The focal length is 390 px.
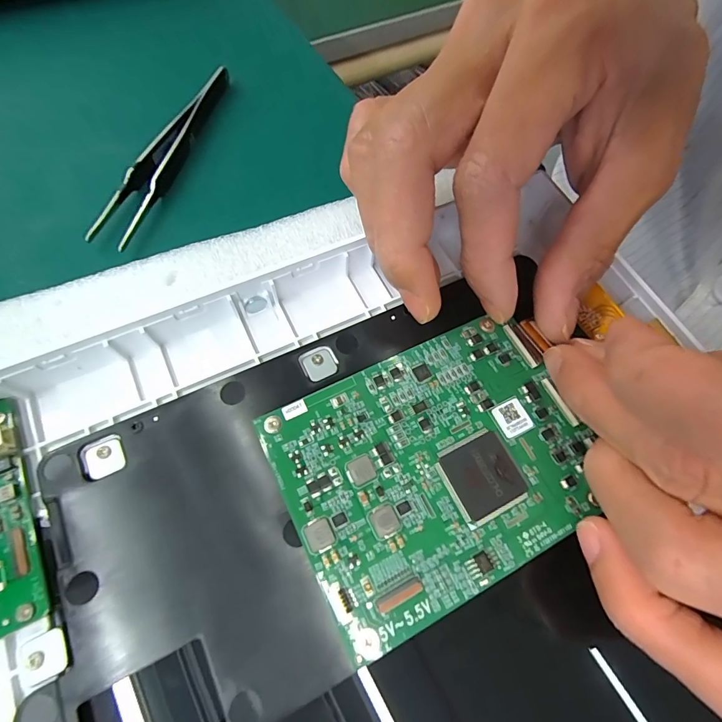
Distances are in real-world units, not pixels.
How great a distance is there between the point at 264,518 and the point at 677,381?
0.103 meters

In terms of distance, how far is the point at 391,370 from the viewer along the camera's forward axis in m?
0.127

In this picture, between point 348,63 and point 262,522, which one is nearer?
point 262,522

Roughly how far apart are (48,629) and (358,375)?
0.105 metres

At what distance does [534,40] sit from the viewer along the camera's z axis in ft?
0.311

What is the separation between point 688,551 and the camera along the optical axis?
0.250 feet

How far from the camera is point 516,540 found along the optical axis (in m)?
0.110

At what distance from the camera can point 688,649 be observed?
3.17 inches

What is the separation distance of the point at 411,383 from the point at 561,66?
90 millimetres

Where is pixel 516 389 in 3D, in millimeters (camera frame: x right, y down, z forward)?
(51, 9, 128)

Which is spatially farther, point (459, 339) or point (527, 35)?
point (459, 339)

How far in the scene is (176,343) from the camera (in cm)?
13.7

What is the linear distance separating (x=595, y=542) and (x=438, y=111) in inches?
4.70

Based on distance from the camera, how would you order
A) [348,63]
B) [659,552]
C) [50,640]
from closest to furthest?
1. [659,552]
2. [50,640]
3. [348,63]

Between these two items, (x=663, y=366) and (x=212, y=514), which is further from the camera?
(x=212, y=514)

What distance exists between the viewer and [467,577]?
4.17 inches

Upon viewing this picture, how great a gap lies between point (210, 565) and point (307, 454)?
1.52 inches

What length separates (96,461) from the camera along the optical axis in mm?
116

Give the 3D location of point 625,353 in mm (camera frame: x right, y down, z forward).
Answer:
(59, -2, 88)

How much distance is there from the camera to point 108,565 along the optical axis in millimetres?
106

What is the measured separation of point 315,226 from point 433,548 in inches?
5.04

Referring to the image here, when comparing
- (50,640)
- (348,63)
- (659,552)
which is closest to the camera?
(659,552)

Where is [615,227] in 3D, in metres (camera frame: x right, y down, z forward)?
(0.080, -0.042, 0.123)
